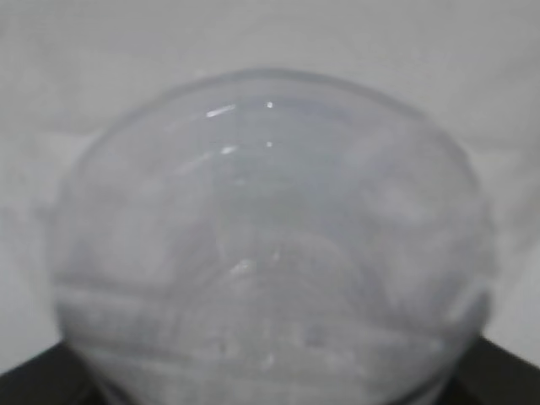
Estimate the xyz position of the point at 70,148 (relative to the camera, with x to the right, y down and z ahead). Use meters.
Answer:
(-0.152, -0.030, 0.315)

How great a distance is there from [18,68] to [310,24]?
0.700ft

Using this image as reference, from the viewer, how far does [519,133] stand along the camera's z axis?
352 mm

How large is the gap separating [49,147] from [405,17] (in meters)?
0.275

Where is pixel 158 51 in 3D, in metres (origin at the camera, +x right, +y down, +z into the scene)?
(-0.081, -0.097, 0.297)

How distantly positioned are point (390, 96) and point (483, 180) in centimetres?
9.4

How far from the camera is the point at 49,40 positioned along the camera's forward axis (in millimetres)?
291

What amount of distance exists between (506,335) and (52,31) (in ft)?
1.091

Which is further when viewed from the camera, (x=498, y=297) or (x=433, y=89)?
(x=433, y=89)

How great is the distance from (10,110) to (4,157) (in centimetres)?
4.9

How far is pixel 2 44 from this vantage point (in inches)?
11.51

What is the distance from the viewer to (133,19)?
0.929ft

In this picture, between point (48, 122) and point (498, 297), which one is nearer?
point (498, 297)

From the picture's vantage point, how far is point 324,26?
0.949 ft

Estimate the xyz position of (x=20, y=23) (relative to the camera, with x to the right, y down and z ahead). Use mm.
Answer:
(-170, -112, 283)

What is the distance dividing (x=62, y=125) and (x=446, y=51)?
30.0 cm

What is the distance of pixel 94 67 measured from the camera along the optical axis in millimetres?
304

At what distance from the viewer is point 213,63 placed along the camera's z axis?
304 mm

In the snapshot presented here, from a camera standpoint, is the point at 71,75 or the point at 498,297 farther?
the point at 71,75

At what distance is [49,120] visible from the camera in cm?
33.3

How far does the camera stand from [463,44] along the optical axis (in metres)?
0.301
